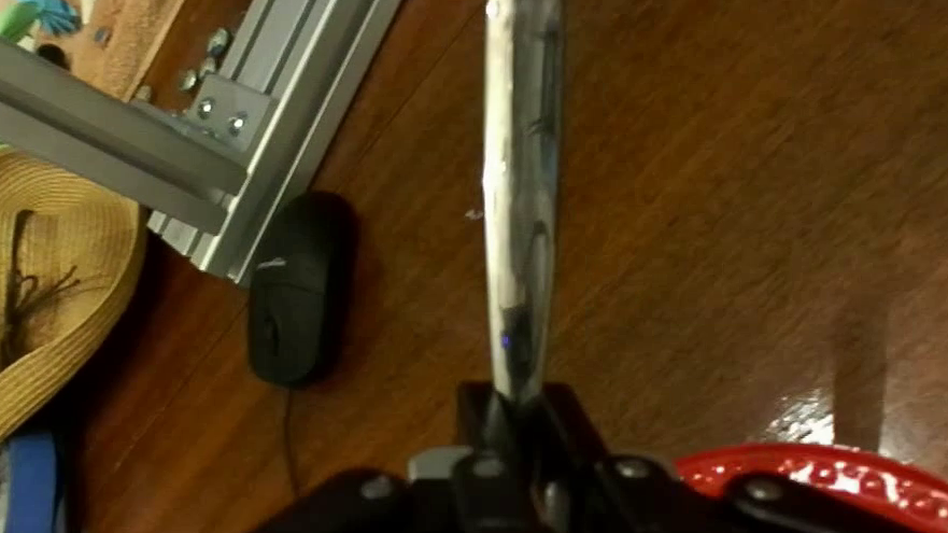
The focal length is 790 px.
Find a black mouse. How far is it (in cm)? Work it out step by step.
Position in the image: (301, 267)
Edges: (287, 387), (311, 192)
Apparent size = sqrt((311 - 287)**2 + (387 - 192)**2) = 196 px
Real size ~ 10.3 cm
Depth = focal length * real size / apparent size = 790 * 10.3 / 196 = 41.5 cm
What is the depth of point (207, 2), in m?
0.581
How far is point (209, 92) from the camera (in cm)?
45.0
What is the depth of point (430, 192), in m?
0.380
